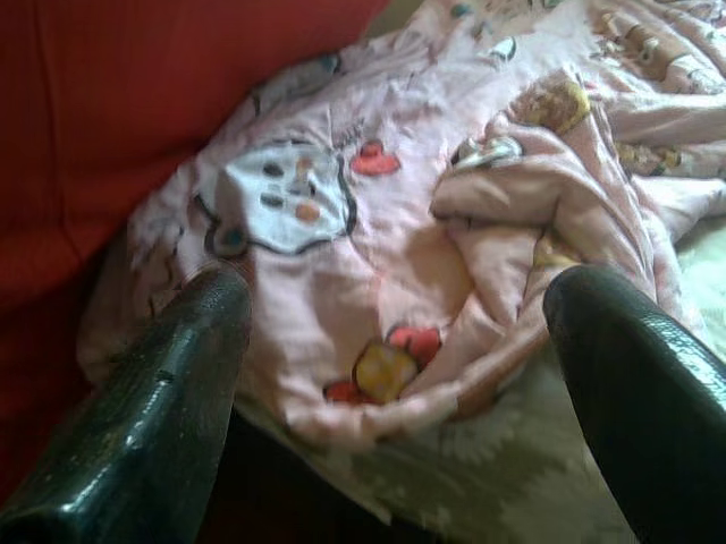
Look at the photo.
Q: Would the spot at x=398, y=261 be more than 22cm from the camera in this shot? Write 1 for yes and 0 for no.
A: 1
Q: Which one is more distant from the lens: the spot at x=421, y=111 or the spot at x=218, y=229?
A: spot at x=421, y=111
Q: The spot at x=205, y=421 and the spot at x=372, y=469: which of them is farther from the lens?
A: spot at x=372, y=469
